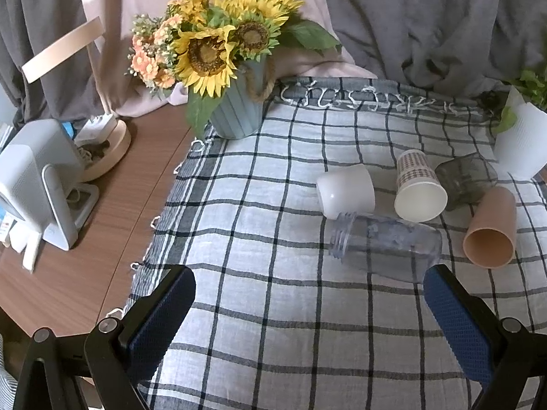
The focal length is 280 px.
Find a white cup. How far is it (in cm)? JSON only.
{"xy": [346, 189], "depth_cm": 34.3}
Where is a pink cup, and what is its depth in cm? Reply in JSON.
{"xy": [489, 240], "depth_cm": 32.9}
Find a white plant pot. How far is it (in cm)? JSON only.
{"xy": [522, 149], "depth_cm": 38.6}
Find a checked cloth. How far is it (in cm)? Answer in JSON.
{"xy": [295, 355], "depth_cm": 26.4}
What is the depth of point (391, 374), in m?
0.24
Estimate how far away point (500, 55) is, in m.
0.45
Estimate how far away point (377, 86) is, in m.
0.55
